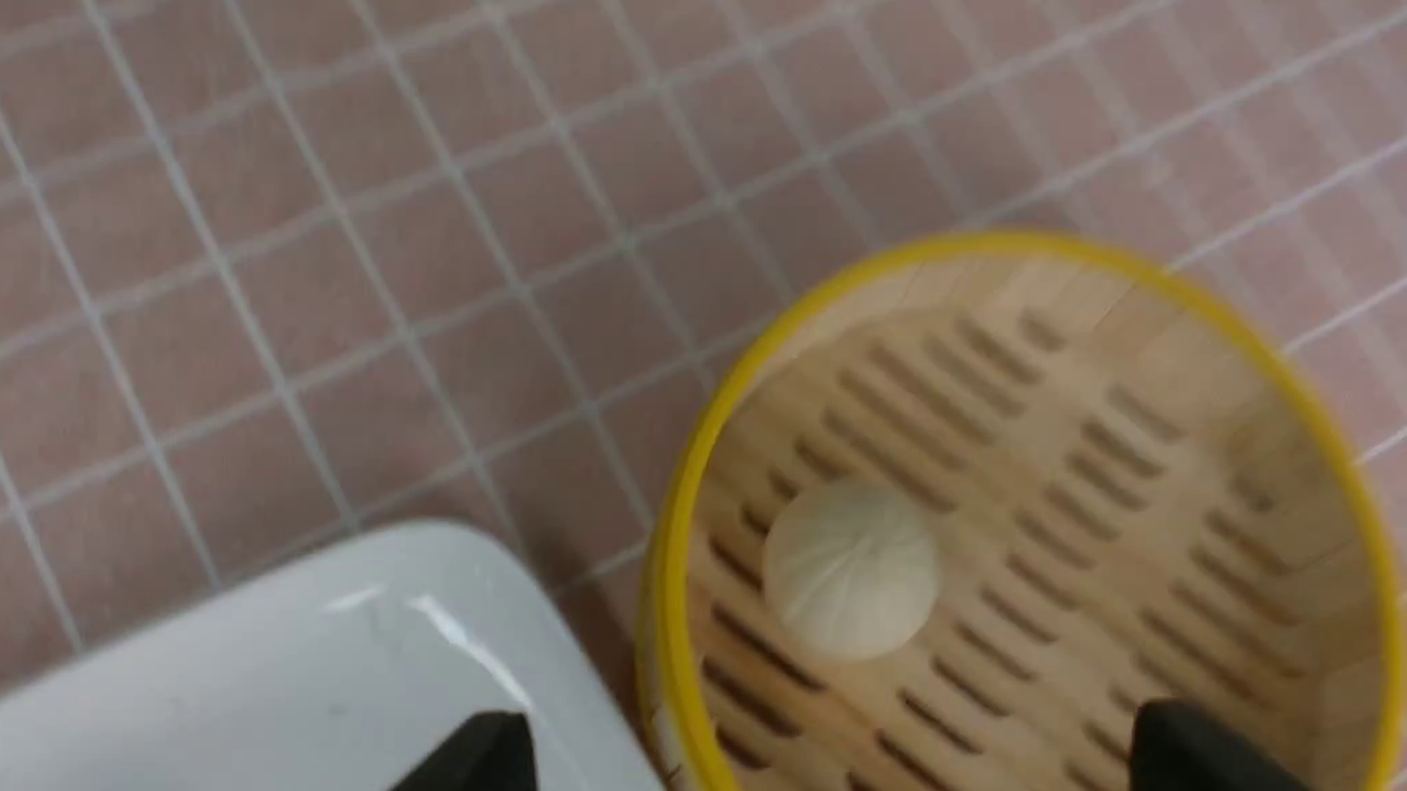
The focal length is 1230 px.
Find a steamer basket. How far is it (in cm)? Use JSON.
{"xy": [1004, 372], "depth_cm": 41.7}
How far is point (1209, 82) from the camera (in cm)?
51.4
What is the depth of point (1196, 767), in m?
0.100
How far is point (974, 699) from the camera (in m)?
0.381
